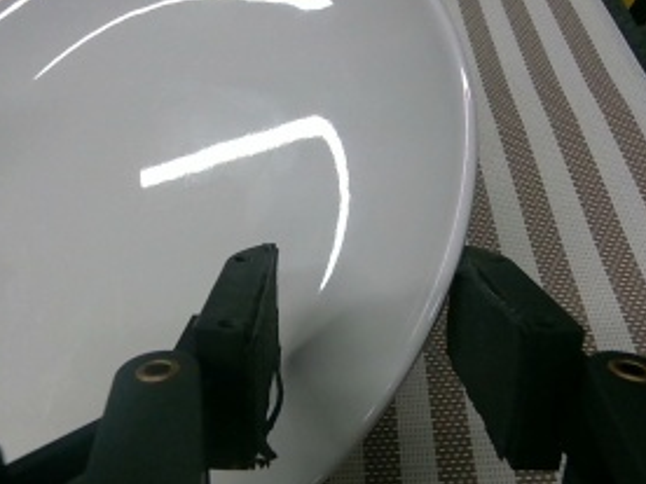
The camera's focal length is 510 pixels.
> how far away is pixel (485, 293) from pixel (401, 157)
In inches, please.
My estimate is 1.4 inches.
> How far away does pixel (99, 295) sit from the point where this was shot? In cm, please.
It's roughly 12.5 centimetres from the lens.
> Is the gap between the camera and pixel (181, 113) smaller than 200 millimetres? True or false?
True
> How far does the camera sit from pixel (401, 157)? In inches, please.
It's roughly 4.0 inches from the lens.
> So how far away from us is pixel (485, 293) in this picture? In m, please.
Looks like 0.078 metres.
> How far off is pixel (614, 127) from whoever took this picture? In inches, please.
8.6 inches from the camera.
